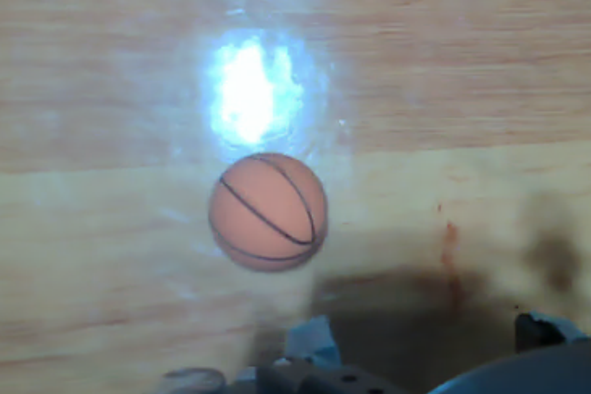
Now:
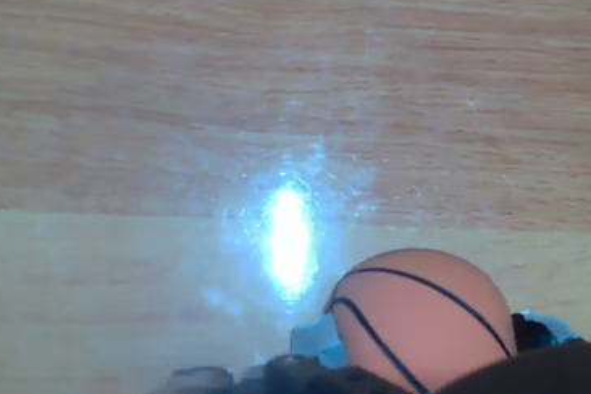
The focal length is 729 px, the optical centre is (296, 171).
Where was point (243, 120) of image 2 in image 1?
[175, 100]
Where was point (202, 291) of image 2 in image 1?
[163, 210]
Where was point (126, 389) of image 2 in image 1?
[125, 271]
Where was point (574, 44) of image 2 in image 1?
[383, 29]
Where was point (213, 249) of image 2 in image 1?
[166, 184]
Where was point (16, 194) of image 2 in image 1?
[39, 162]
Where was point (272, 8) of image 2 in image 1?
[185, 22]
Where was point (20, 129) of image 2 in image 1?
[33, 120]
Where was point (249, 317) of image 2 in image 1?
[193, 222]
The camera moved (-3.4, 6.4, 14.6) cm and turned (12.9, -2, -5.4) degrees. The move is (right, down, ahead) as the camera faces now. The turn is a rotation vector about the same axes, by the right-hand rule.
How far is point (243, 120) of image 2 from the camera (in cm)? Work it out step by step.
Same point in image 1: (175, 100)
Lens distortion: small
Without the rotation = (175, 100) rotated by (-12.9, 2, 5.4) degrees = (200, 255)
Shift in y = 255 - 120 = 135 px
Pixels from centre = 255 - 171 = 84 px
Depth = (focal length × move down - pixels from centre × move ahead) / shift = (729 × 6.4 - 84 × 14.6) / 135 = (4665.6 - 1226.4) / 135 = 3439.2 / 135 = 25.5 cm
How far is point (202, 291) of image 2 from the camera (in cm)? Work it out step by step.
Same point in image 1: (163, 210)
Lens distortion: small
Without the rotation = (163, 210) rotated by (-12.9, 2, 5.4) degrees = (174, 366)
Shift in y = 366 - 291 = 75 px
Pixels from centre = 366 - 171 = 195 px
Depth = (focal length × move down - pixels from centre × move ahead) / shift = (729 × 6.4 - 195 × 14.6) / 75 = (4665.6 - 2847) / 75 = 1818.6 / 75 = 24.2 cm
